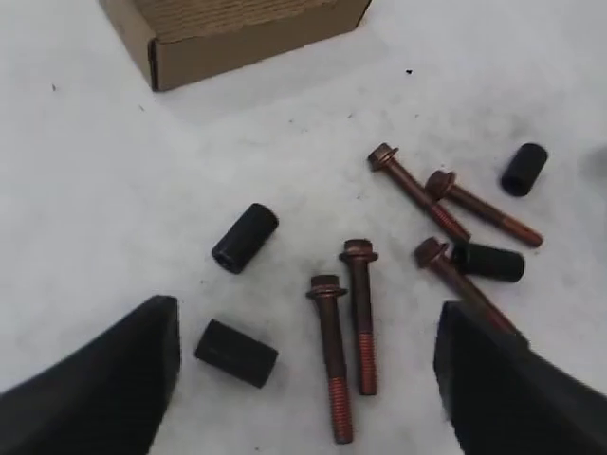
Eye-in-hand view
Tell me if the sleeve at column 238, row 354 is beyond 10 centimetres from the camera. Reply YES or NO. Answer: YES
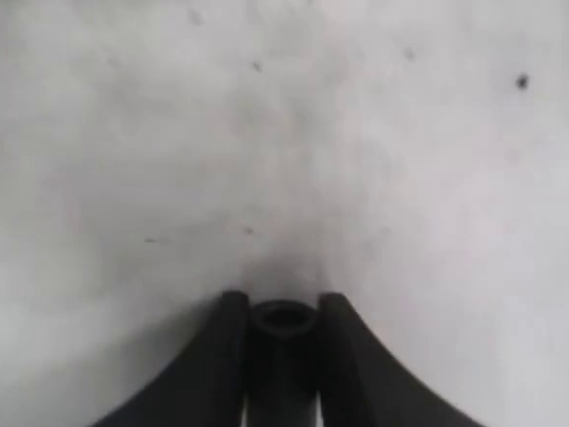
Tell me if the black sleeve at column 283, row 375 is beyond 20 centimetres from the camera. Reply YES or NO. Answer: NO
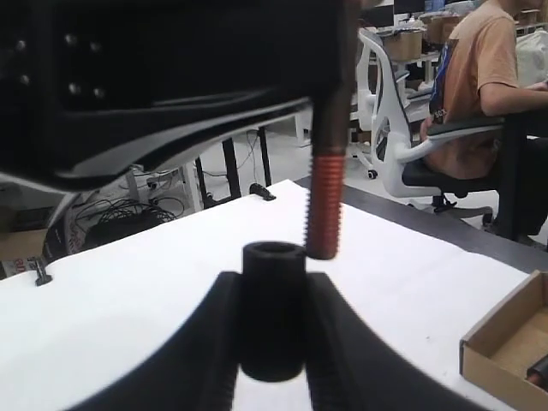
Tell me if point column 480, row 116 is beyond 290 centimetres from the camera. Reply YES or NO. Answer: NO
